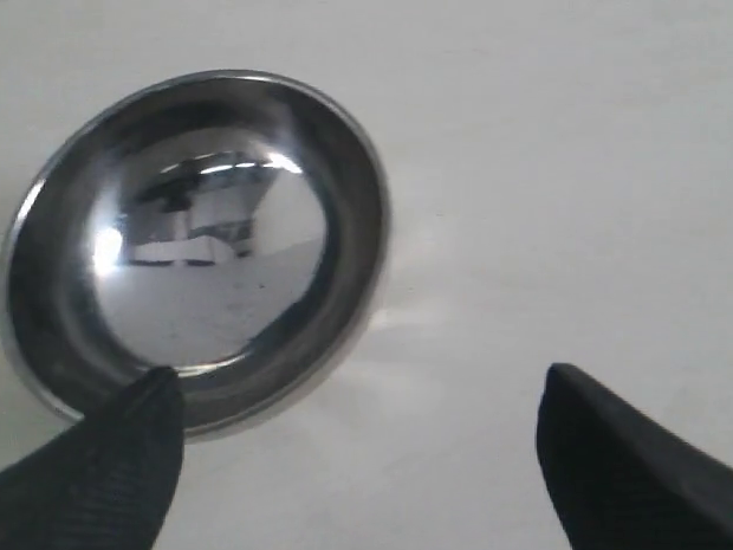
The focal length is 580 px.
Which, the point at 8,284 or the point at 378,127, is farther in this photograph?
the point at 378,127

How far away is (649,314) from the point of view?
234mm

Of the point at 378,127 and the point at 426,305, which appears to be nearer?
the point at 426,305

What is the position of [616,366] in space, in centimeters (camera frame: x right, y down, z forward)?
(9.6, 3.5, 22.8)

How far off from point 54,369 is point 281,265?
3.24 inches

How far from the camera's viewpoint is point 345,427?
0.233 m

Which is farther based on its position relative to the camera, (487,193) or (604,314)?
(487,193)

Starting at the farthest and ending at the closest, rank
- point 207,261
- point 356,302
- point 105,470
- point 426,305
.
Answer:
1. point 426,305
2. point 207,261
3. point 356,302
4. point 105,470

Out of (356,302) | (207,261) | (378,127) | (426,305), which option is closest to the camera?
(356,302)

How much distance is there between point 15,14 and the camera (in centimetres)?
34.2

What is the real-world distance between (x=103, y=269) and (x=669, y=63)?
0.269 metres

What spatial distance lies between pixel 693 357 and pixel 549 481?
0.465 feet

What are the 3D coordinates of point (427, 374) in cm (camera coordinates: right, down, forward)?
(2.4, 4.0, 23.6)

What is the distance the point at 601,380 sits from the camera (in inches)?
8.94

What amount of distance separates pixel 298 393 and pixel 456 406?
0.256 ft

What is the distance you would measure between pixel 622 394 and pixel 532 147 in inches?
4.52

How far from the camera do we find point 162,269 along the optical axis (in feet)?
0.734

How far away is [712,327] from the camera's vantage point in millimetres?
229

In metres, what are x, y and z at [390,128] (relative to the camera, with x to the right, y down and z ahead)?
(0.012, -0.072, 0.282)

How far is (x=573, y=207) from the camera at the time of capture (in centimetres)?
25.5

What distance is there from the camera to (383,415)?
23.2 centimetres

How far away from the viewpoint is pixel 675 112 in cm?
26.6

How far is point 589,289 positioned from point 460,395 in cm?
6.9
